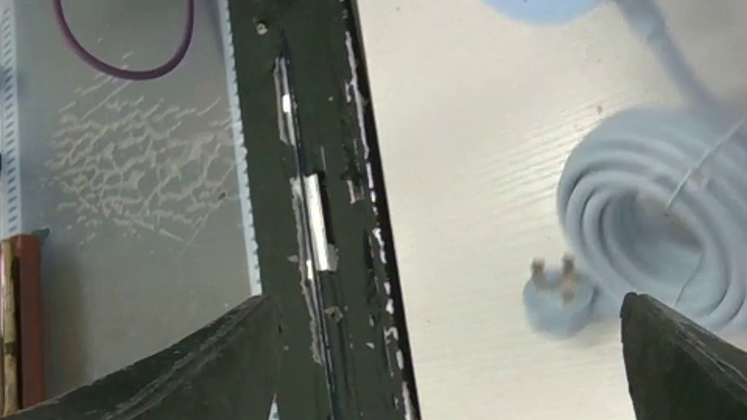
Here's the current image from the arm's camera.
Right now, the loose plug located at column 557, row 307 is 22.6 cm from the gripper tips.
